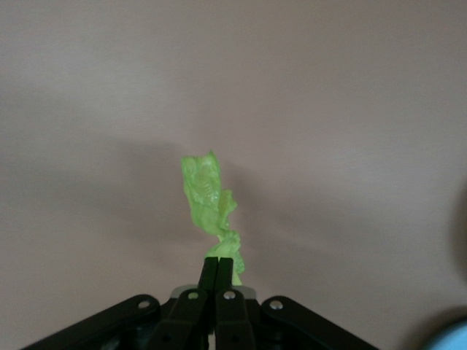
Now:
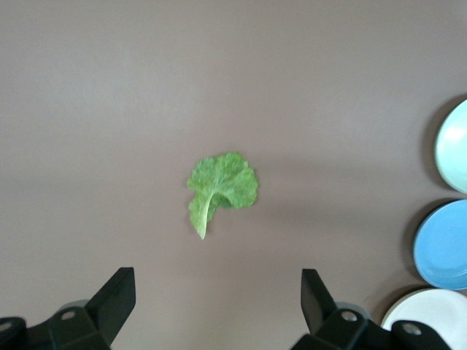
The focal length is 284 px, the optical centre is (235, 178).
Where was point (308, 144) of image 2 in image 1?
[274, 168]
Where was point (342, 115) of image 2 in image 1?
[342, 132]
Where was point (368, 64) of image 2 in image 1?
[402, 56]
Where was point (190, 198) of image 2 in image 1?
[39, 218]
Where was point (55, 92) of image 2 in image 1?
out of view
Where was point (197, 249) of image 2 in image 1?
[35, 314]
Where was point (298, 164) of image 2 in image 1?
[249, 200]
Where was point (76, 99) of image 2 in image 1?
out of view
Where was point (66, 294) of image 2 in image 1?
out of view
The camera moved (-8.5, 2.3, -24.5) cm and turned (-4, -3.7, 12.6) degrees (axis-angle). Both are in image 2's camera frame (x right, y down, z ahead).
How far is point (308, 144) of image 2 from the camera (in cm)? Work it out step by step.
Match in image 1: (274, 168)
Lens distortion: small
Without the rotation = (274, 168) rotated by (4, 3.7, -12.6) degrees = (288, 138)
Shift in x = 288 - 308 = -20 px
Pixels from centre = 288 - 235 = 53 px
Depth = (focal length * move right - pixels from centre * move ahead) / shift = (284 * (-8.5) - 53 * (-24.5)) / (-20) = (-2414 - (-1298.5)) / (-20) = -1115.5 / (-20) = 55.8 cm
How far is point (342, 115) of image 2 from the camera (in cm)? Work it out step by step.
Match in image 1: (342, 132)
Lens distortion: small
Without the rotation = (342, 132) rotated by (4, 3.7, -12.6) degrees = (350, 85)
Shift in y = 85 - 115 = -30 px
Pixels from centre = 85 - 178 = -93 px
Depth = (focal length * move down - pixels from centre * move ahead) / shift = (284 * 2.3 - (-93) * (-24.5)) / (-30) = (653.2 - 2278.5) / (-30) = -1625.3 / (-30) = 54.2 cm
